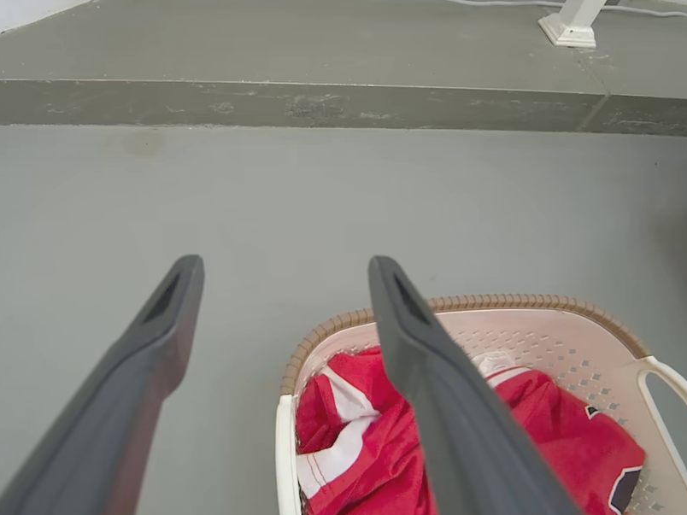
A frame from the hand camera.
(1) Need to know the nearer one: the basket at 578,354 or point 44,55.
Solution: basket at 578,354
